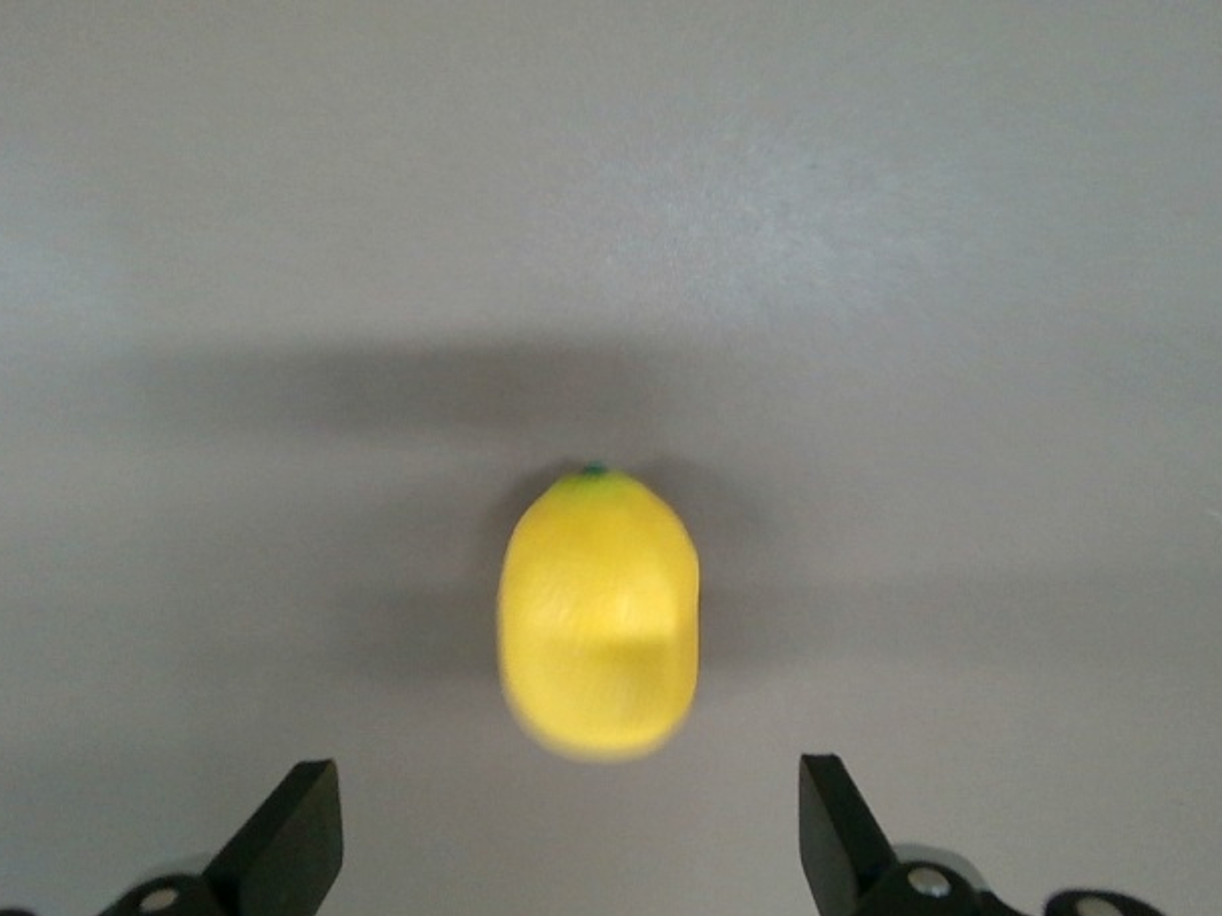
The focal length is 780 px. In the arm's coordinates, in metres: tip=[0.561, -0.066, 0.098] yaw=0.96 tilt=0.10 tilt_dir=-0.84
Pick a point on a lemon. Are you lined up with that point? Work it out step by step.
Lemon: at (600, 578)
Spot straight below the gripper: (584, 664)
Gap right in the image ≈ 0.005 m
Gap up in the image ≈ 0.024 m
Image right, in the arm's axes = (cos(yaw), sin(yaw)) = (cos(0.96), sin(0.96)) = (0.574, 0.819)
Image up, in the arm's axes = (-sin(yaw), cos(yaw)) = (-0.819, 0.574)
Move = gap right × image right + gap up × image up = 0.005 × (0.574, 0.819) + 0.024 × (-0.819, 0.574) = (-0.017, 0.018) m
New position = tip + move = (0.561, -0.066) + (-0.017, 0.018) = (0.544, -0.048) m
Distance to move = √((-0.017)² + 0.018²) = 0.025 m
Lined up (within 0.02 m)? 0.025 ≥ 0.02, so no
